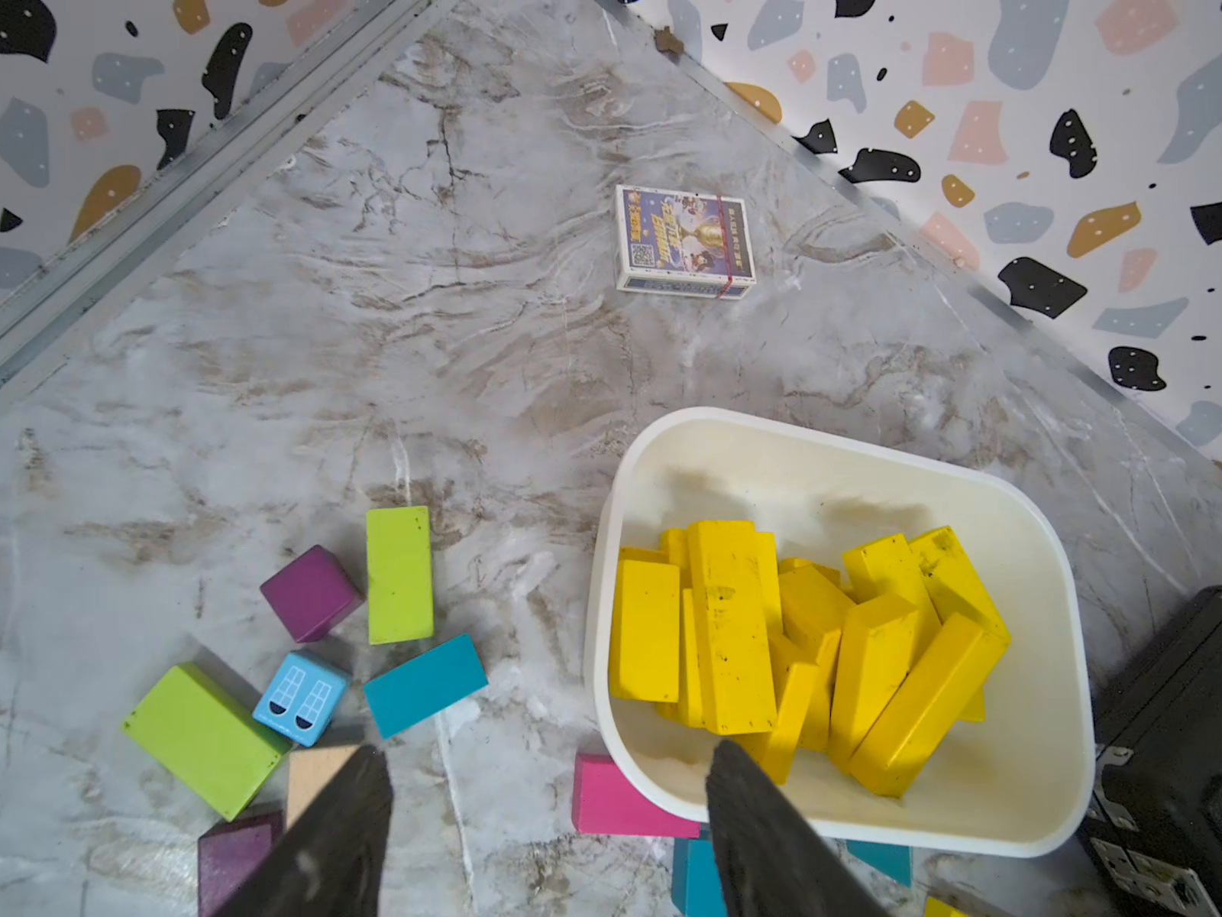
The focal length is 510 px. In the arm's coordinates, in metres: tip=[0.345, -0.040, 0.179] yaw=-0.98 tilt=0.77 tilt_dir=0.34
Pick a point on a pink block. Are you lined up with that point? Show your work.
Pink block: at (612, 810)
Going straight down, the gripper lands at: (478, 689)
Offset right in the picture ≈ 0.065 m
Offset up in the picture ≈ -0.052 m
Picture right, in the arm's axes = (cos(yaw), sin(yaw)) = (cos(-0.98), sin(-0.98)) = (0.557, -0.830)
Picture up, in the arm's axes = (-sin(yaw), cos(yaw)) = (0.830, 0.557)
Move = offset right * picture right + offset up * picture up = 0.065 * (0.557, -0.830) + (-0.052) * (0.830, 0.557) = (-0.007, -0.083) m
New position = tip + move = (0.345, -0.040) + (-0.007, -0.083) = (0.338, -0.123) m
Distance to move = sqrt((-0.007)^2 + (-0.083)^2) = 0.083 m
Lined up (within 0.02 m)? 0.083 >= 0.02, so no
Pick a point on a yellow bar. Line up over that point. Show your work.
Yellow bar: at (903, 740)
Going straight down, the gripper lands at: (478, 689)
Offset right in the picture ≈ 0.200 m
Offset up in the picture ≈ -0.026 m
Picture right, in the arm's axes = (cos(yaw), sin(yaw)) = (cos(-0.98), sin(-0.98)) = (0.557, -0.830)
Picture up, in the arm's axes = (-sin(yaw), cos(yaw)) = (0.830, 0.557)
Move = offset right * picture right + offset up * picture up = 0.200 * (0.557, -0.830) + (-0.026) * (0.830, 0.557) = (0.090, -0.180) m
New position = tip + move = (0.345, -0.040) + (0.090, -0.180) = (0.435, -0.220) m
Distance to move = sqrt(0.090^2 + (-0.180)^2) = 0.201 m
Lined up before moving (within 0.02 m)? 0.201 >= 0.02, so no
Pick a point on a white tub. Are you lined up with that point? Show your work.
White tub: at (999, 794)
Going straight down, the gripper lands at: (478, 689)
Offset right in the picture ≈ 0.250 m
Offset up in the picture ≈ -0.050 m
Picture right, in the arm's axes = (cos(yaw), sin(yaw)) = (cos(-0.98), sin(-0.98)) = (0.557, -0.830)
Picture up, in the arm's axes = (-sin(yaw), cos(yaw)) = (0.830, 0.557)
Move = offset right * picture right + offset up * picture up = 0.250 * (0.557, -0.830) + (-0.050) * (0.830, 0.557) = (0.098, -0.235) m
New position = tip + move = (0.345, -0.040) + (0.098, -0.235) = (0.443, -0.275) m
Distance to move = sqrt(0.098^2 + (-0.235)^2) = 0.255 m
Lined up (within 0.02 m)? 0.255 >= 0.02, so no
